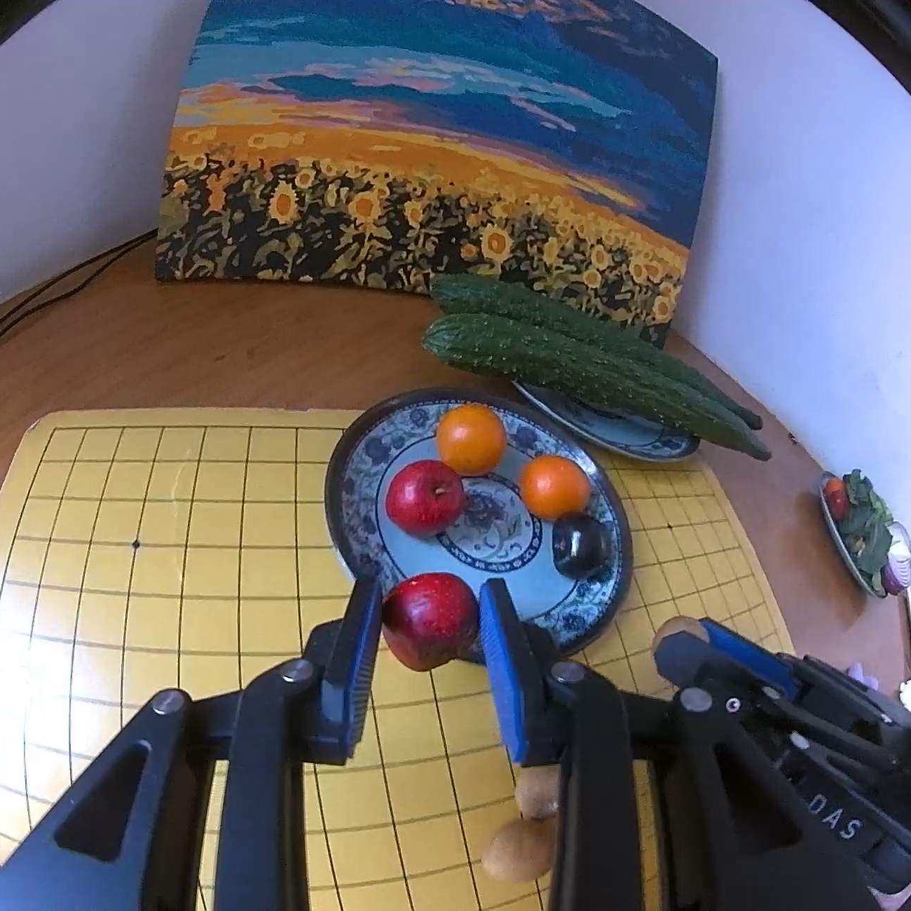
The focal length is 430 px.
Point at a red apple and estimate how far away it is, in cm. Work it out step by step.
Position in the image: (425, 496)
Endpoints: (397, 525), (453, 470)
Span in the image = sqrt((453 - 397)**2 + (525 - 470)**2) = 78 px
True span ~ 3.1 cm
Depth = focal length * true span / span in the image = 430 * 3.1 / 78 = 17.1 cm
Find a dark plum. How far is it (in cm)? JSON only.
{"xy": [580, 545], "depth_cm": 17.6}
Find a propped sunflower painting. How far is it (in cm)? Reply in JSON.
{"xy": [436, 162], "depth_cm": 26.9}
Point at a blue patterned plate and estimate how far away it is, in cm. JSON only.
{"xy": [360, 448], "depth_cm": 19.8}
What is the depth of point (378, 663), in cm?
15.0
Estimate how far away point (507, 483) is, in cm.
21.6
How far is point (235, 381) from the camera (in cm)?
22.5
